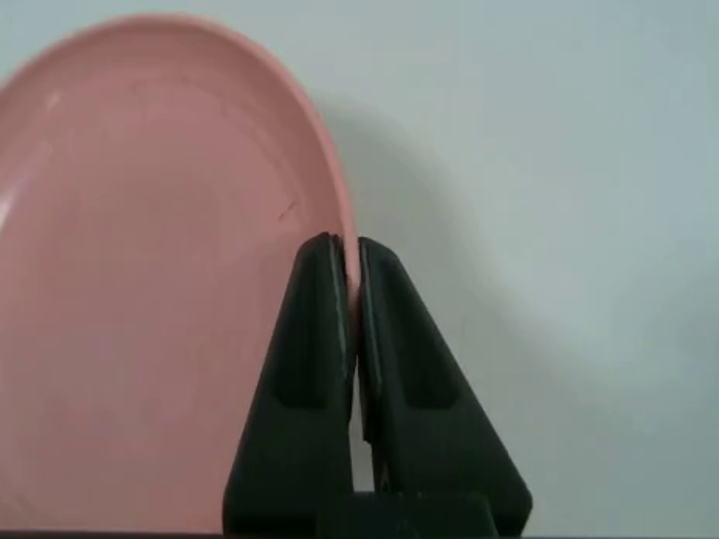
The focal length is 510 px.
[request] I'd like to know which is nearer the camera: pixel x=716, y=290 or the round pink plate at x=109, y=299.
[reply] round pink plate at x=109, y=299
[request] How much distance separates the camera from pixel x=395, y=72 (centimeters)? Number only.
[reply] 21.0
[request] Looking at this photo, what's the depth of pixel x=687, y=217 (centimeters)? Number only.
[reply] 20.1
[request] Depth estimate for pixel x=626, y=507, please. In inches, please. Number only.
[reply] 6.6
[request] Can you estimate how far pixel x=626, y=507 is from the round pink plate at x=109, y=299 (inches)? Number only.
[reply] 7.0
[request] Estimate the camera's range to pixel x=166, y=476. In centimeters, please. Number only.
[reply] 14.2
